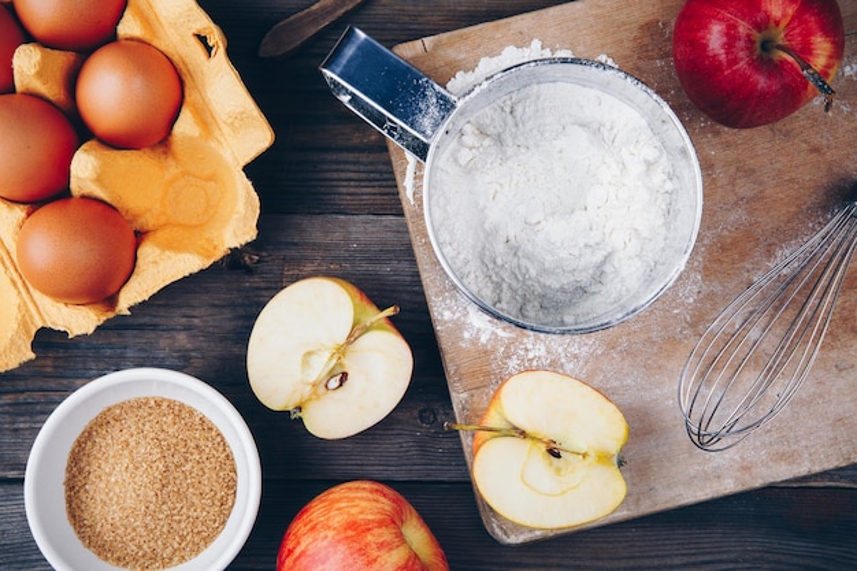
Could you tell me the width of the apple half located at <549, 451>?
a. 3 cm b. 13 cm c. 7 cm
c.
Give your best guess for how wide the metal measuring cup located at <449, 112> is.
a. 6 cm b. 9 cm
b.
the depth at the wire whisk located at <767, 338>?
a. 49 cm b. 26 cm c. 14 cm
a.
Measure longest side of the metal measuring cup located at <449, 112>.
a. 15 cm b. 33 cm
a.
Where along the depth axis is the brown egg located at <77, 251>, counting from the camera?
a. 45 cm b. 14 cm c. 25 cm d. 8 cm
a.
Tell me how wide the brown egg located at <77, 251> is.
a. 5 cm b. 7 cm
a.
